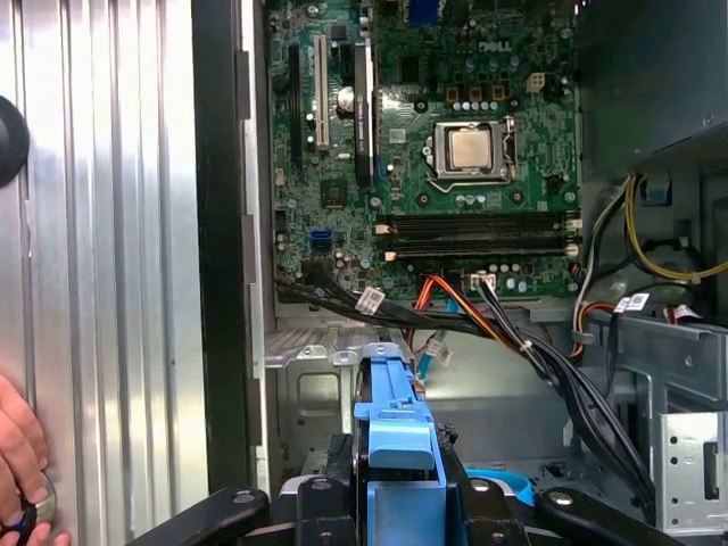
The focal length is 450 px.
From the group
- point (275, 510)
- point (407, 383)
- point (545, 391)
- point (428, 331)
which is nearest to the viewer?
point (275, 510)

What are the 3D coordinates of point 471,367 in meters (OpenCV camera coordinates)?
(0.091, 0.076, 0.382)

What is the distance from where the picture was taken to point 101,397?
1.241 feet

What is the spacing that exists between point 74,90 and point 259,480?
360 millimetres

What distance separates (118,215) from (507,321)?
32.4 centimetres

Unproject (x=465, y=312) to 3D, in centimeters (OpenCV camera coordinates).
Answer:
(7.1, 2.4, 31.4)

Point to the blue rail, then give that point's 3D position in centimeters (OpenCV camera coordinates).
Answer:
(397,437), at (0.9, 4.2, 11.8)

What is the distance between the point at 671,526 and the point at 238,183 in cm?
26.6

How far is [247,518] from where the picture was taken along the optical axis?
0.313ft

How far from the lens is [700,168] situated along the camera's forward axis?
13.25 inches

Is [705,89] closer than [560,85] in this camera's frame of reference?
Yes

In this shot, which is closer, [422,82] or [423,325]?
[423,325]

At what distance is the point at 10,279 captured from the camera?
14.84 inches

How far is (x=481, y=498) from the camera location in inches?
4.03

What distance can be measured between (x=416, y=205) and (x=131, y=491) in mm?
343

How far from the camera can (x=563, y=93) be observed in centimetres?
35.8

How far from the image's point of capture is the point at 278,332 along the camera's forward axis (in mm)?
347

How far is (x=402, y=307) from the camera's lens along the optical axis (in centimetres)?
29.3
